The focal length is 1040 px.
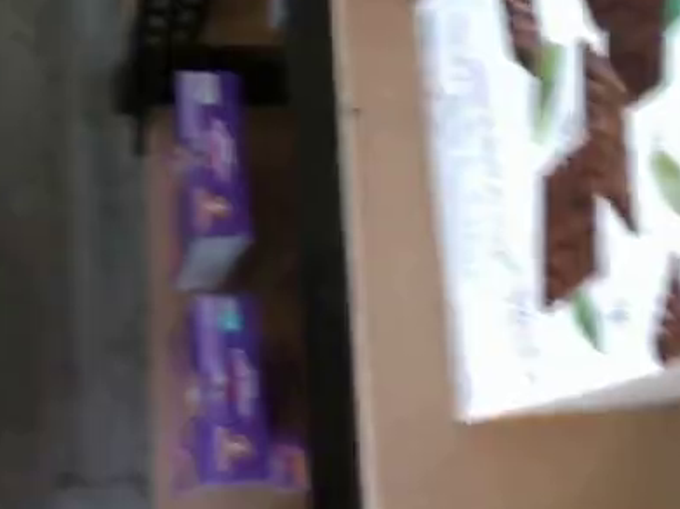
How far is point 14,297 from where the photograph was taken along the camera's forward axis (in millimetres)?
1004

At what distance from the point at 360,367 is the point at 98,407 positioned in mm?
725

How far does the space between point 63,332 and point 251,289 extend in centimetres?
19.0

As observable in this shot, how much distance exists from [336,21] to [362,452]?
0.471 feet

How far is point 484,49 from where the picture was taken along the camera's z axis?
0.299 meters

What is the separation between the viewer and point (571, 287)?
251 millimetres

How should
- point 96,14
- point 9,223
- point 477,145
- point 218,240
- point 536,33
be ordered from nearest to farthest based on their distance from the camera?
1. point 536,33
2. point 477,145
3. point 218,240
4. point 9,223
5. point 96,14

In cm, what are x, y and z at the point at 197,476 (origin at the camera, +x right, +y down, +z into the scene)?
(-10.7, 16.6, 78.5)

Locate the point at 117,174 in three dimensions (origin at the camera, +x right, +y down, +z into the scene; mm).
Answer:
(-229, -82, 1065)

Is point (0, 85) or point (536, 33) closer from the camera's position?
point (536, 33)

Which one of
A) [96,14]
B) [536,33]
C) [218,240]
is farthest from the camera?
[96,14]

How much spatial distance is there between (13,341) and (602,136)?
85.1 centimetres

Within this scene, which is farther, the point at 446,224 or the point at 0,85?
the point at 0,85

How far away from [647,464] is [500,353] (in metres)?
0.078

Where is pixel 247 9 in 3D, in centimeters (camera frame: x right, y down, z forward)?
(-9.3, -24.8, 105.1)

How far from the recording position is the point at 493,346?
0.978 ft

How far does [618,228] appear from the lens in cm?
23.0

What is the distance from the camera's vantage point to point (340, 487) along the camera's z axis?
0.345 m

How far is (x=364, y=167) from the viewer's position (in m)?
0.338

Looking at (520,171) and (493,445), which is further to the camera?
(493,445)

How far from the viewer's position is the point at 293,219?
1.013 m

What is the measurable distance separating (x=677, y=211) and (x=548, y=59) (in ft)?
0.217

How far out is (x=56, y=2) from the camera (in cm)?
109.9
